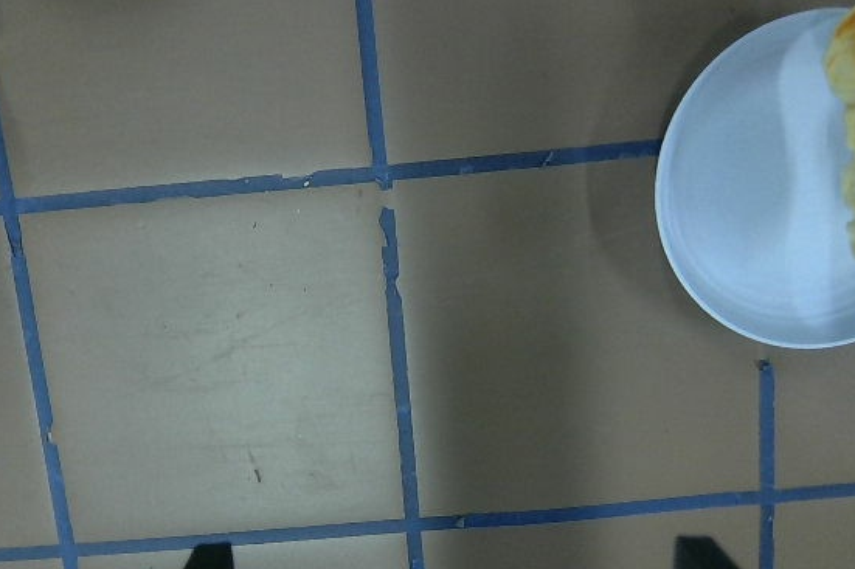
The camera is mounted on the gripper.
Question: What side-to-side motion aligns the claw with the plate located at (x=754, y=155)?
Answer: I'd say 21.0 centimeters to the right.

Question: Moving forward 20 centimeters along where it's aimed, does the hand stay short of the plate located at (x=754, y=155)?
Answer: yes

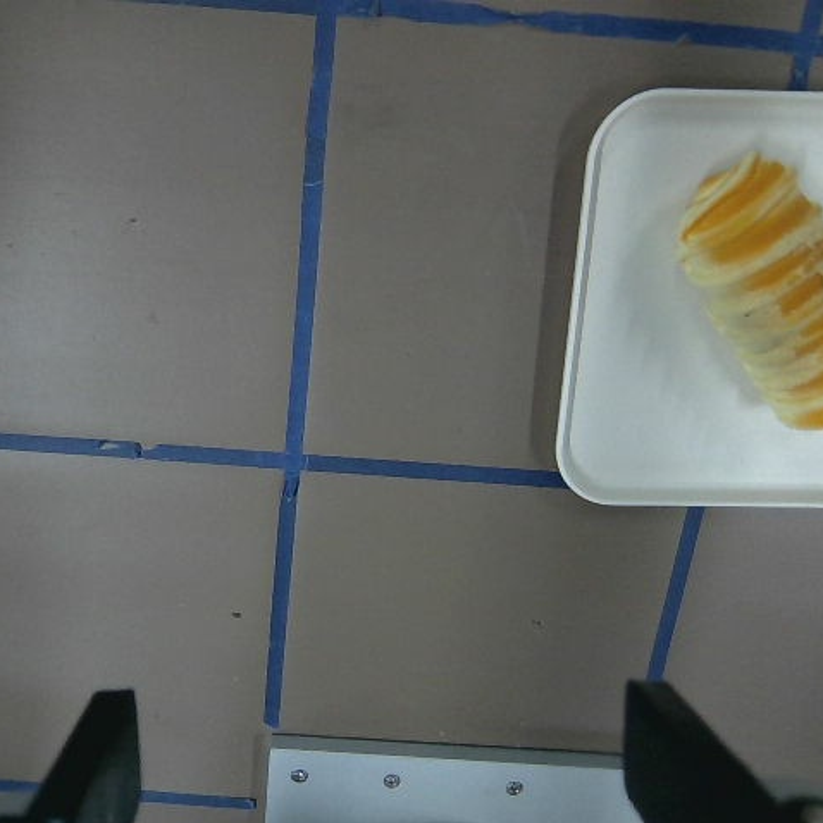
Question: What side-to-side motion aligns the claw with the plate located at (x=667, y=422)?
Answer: I'd say 18.4 centimeters to the right.

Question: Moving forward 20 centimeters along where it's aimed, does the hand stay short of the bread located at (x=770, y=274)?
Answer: yes

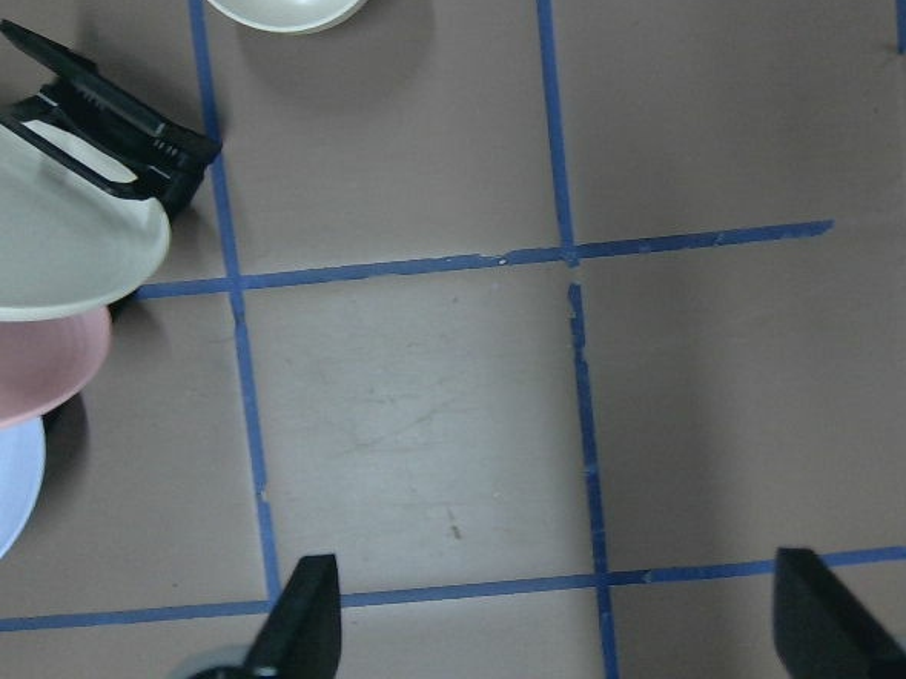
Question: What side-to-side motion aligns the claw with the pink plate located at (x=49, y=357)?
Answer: I'd say 29.3 centimeters to the left.

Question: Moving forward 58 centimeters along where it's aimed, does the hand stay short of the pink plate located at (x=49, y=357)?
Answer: no

